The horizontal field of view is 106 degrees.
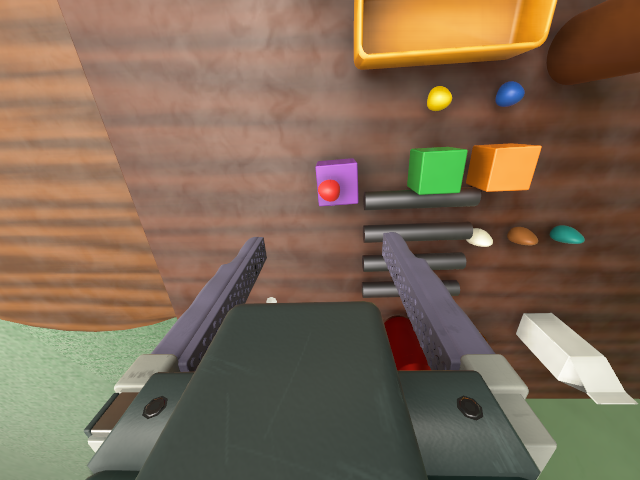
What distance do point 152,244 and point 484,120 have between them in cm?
51.1

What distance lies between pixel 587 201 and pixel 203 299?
0.495 meters

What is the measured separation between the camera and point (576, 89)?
28.9 cm

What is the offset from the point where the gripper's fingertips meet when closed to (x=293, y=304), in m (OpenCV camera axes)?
(-0.008, 0.009, -0.119)

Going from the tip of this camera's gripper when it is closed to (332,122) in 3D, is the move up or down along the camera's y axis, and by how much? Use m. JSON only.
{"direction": "up", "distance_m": 0.155}

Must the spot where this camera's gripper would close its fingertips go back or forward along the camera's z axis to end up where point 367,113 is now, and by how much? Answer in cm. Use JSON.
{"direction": "forward", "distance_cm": 13.8}

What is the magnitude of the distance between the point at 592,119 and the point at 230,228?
500mm

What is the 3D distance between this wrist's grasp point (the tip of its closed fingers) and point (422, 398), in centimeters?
12.2

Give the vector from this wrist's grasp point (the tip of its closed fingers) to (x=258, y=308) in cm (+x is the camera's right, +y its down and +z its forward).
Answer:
(-1.5, 1.0, -12.0)

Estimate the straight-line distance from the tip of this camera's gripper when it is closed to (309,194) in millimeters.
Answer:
197

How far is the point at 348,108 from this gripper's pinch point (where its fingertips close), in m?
0.220

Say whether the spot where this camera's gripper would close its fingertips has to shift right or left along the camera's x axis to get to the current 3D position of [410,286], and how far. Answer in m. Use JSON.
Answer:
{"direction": "right", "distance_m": 0.038}

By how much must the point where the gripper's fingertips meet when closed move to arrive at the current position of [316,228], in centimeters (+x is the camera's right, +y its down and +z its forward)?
(-0.8, -2.2, 20.5)

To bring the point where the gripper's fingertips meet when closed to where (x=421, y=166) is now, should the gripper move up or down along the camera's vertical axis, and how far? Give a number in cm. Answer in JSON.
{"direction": "up", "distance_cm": 9.0}

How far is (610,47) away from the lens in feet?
0.704

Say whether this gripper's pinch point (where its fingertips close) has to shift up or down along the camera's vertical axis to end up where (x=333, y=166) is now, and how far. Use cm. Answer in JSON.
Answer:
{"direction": "up", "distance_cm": 9.0}

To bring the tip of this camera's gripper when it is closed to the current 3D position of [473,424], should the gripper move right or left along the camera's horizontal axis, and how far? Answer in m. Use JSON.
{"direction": "right", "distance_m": 0.028}

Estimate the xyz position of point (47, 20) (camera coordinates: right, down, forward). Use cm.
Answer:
(-35.2, -28.4, 31.4)

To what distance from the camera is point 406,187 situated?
34.3 centimetres

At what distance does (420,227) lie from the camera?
13.58 inches
